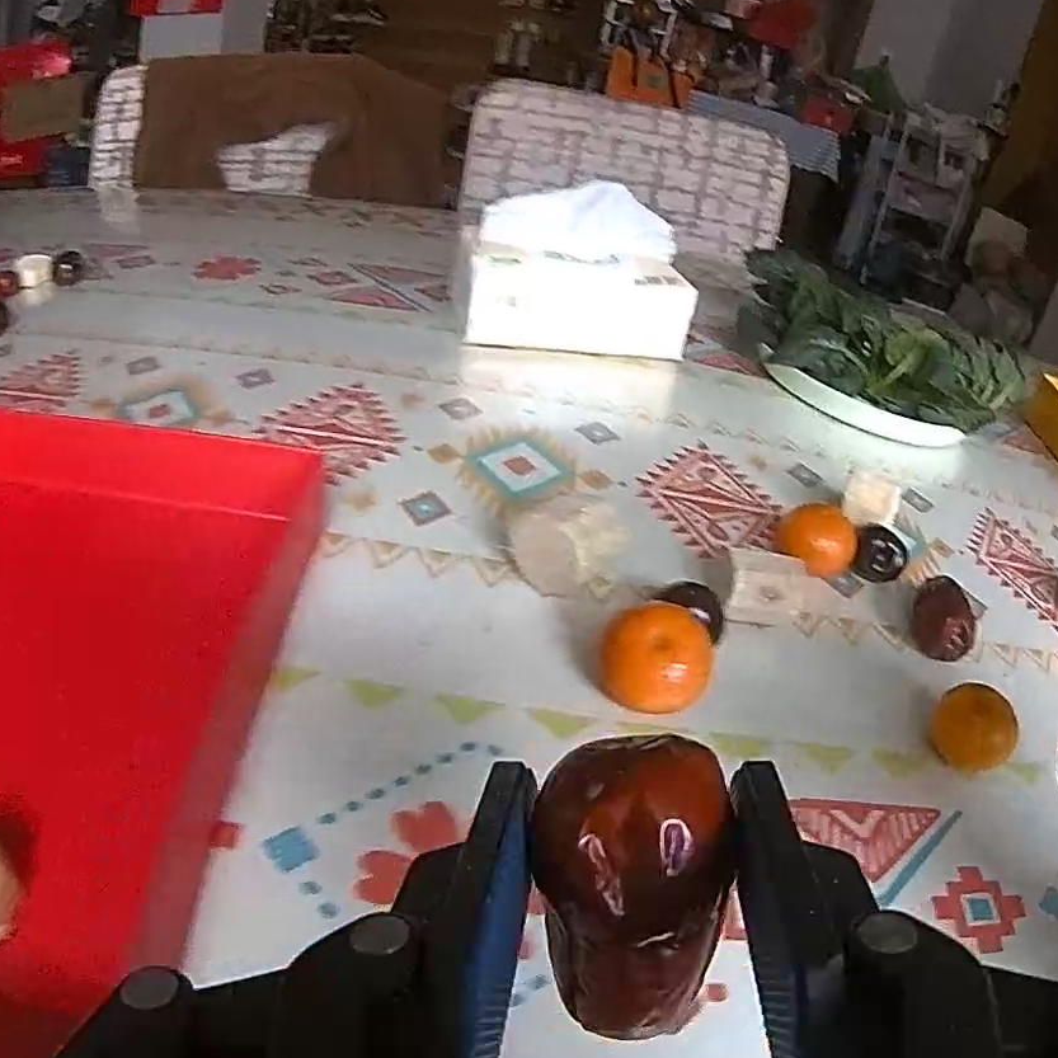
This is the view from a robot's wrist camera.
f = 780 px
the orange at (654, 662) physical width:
3.6 cm.
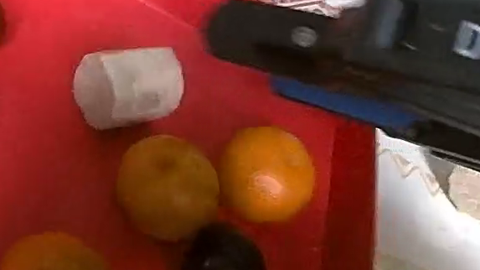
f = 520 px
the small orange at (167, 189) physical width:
3.0 cm.
